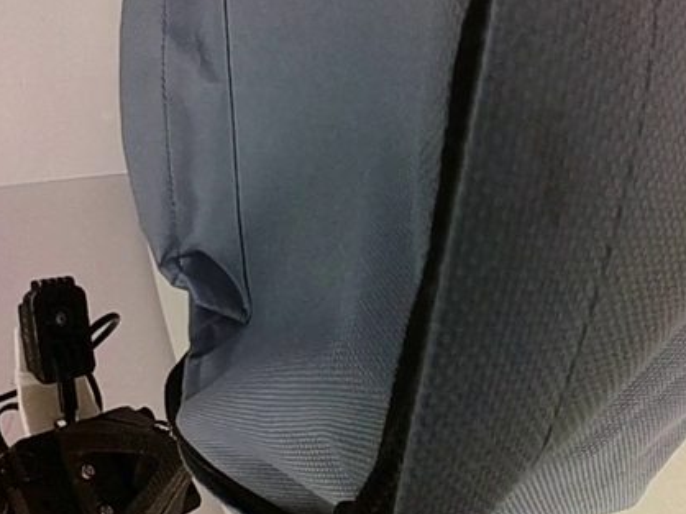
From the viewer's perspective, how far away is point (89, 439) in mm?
241

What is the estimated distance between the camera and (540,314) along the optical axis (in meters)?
0.08

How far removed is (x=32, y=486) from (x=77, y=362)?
0.07 metres

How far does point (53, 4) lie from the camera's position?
0.54m

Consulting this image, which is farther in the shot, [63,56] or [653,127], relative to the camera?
[63,56]

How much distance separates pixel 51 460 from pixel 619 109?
28.0cm

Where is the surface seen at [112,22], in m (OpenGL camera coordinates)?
(-0.284, 0.278, -0.608)

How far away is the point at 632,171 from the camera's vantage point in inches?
2.95

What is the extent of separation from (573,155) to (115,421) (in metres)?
0.25

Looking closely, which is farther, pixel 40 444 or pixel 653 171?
pixel 40 444

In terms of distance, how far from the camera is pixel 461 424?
0.08 meters

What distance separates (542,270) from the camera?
0.249 ft

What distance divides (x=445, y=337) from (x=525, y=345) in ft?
0.04

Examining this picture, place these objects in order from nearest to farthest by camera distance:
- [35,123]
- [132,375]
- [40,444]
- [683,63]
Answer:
[683,63]
[40,444]
[35,123]
[132,375]

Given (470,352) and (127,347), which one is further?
(127,347)

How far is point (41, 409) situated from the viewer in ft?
0.89

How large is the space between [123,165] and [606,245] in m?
0.93

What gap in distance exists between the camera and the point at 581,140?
73 mm

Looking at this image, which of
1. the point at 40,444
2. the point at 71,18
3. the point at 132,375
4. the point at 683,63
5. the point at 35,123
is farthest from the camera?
the point at 132,375

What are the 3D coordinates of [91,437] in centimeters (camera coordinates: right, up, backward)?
(-11.9, -8.5, -24.1)

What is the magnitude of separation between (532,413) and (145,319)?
2.791ft

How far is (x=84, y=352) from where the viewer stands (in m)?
0.28

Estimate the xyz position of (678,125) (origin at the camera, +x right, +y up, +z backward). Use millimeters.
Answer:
(52, 20, -75)
